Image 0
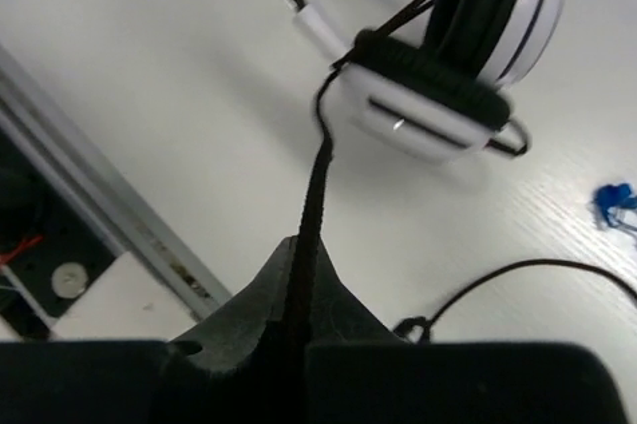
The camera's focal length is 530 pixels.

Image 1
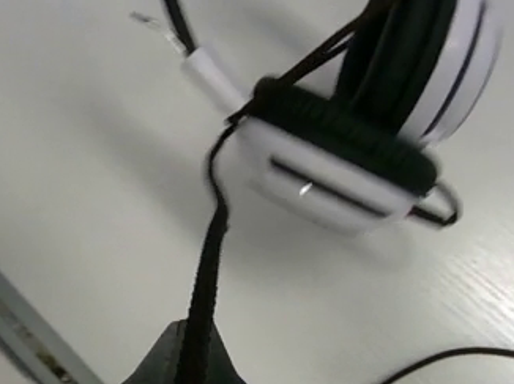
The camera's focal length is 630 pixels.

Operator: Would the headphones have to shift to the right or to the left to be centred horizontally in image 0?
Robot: left
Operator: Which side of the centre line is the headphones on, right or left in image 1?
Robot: right
